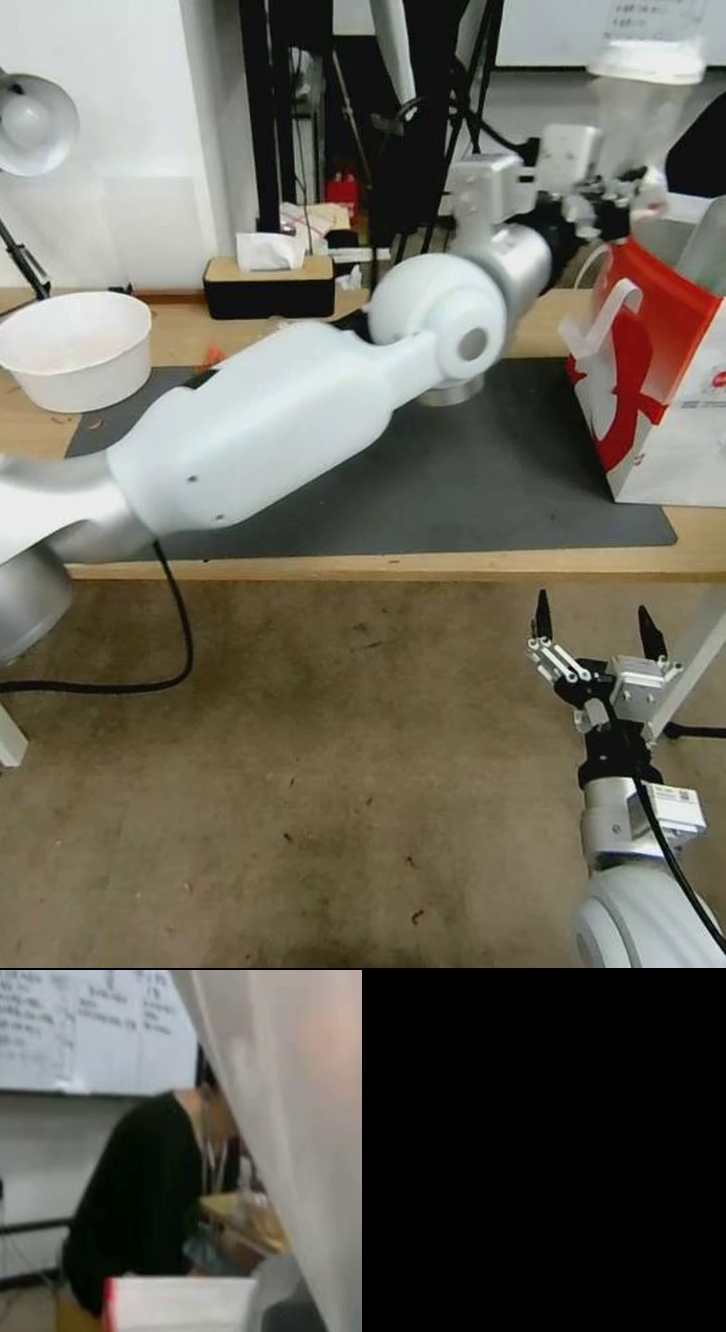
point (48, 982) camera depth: 2.4 metres.
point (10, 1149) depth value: 2.7 metres.
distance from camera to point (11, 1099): 2.6 metres.
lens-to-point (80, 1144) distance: 2.9 metres.
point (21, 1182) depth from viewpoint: 2.7 metres.
